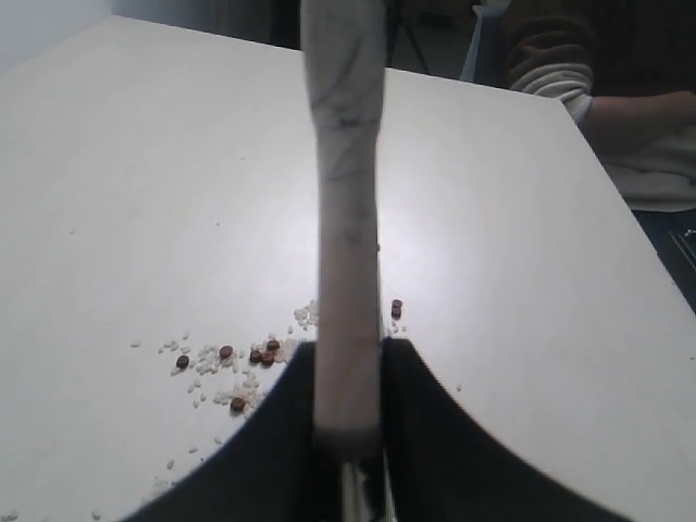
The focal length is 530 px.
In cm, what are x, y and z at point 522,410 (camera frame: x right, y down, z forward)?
(10.8, 10.6, 32.9)

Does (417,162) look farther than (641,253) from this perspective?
Yes

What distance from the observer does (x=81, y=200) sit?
0.433m

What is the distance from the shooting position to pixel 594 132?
3.094ft

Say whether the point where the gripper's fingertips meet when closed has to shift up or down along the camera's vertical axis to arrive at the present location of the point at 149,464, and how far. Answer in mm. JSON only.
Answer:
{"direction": "down", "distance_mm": 80}

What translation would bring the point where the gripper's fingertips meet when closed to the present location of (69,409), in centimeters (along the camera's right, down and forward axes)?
(-14.7, 5.9, 16.4)

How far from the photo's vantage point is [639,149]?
973 millimetres

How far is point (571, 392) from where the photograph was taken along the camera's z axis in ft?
1.142

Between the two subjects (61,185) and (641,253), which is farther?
(641,253)

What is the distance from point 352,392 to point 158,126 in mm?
529

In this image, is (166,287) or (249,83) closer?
(166,287)

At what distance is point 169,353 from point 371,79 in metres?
0.275

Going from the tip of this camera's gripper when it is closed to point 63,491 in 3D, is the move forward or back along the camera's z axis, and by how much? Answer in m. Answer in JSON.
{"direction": "forward", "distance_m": 0.130}

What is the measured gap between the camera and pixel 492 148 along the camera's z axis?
0.645 meters

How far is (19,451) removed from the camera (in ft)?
0.858

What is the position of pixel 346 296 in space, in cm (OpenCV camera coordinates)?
(0.0, 1.0, 8.8)

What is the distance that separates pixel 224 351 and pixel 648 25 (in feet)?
3.231

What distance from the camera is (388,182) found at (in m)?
0.538

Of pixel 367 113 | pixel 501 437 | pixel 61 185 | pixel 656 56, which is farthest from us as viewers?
pixel 656 56

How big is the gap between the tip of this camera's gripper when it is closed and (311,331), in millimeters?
240

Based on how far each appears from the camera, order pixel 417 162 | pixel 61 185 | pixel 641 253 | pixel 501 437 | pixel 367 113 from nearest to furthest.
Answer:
pixel 367 113 → pixel 501 437 → pixel 61 185 → pixel 641 253 → pixel 417 162

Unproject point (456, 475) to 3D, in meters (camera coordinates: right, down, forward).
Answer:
(0.014, 0.030, 0.068)

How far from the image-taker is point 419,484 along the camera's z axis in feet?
0.229

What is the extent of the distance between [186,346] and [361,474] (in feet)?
0.869

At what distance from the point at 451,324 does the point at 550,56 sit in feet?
2.352

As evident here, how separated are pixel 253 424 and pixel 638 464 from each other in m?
0.310

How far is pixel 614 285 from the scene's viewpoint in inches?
17.78
